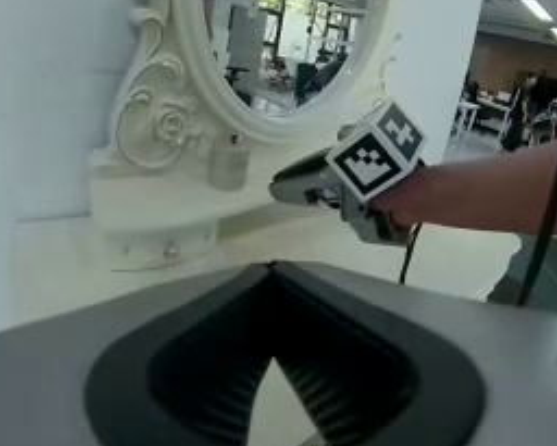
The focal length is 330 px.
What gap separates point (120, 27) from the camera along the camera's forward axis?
1.331ft

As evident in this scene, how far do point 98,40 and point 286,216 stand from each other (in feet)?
1.73

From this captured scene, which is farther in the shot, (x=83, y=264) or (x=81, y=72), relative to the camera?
(x=83, y=264)

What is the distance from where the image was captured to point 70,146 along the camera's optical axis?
18.85 inches

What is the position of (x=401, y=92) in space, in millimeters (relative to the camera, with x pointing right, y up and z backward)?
(406, 400, -963)

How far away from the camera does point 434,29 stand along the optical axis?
92.8 centimetres

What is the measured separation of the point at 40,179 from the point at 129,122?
193 mm

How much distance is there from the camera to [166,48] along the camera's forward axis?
1.418 ft

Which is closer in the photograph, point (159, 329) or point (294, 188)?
point (159, 329)

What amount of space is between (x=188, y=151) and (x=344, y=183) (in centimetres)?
32.1

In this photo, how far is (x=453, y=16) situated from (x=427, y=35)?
0.23m

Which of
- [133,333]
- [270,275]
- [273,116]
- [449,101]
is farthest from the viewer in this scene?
[449,101]

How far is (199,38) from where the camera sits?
43.2 cm

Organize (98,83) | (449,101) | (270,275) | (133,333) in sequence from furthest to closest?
(449,101) > (98,83) > (270,275) > (133,333)

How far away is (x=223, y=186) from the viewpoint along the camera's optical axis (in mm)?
580

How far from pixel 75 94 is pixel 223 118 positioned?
0.837 ft

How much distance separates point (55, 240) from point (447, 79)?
4.526 ft

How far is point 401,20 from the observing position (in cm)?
79.2

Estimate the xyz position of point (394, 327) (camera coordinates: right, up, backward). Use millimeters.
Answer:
(27, -26, -80)

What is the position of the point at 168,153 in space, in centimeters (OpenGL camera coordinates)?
(-19.1, 11.4, -54.0)

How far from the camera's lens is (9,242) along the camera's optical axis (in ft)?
1.67

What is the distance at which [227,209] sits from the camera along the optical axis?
1.833ft

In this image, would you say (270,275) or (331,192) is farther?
(331,192)
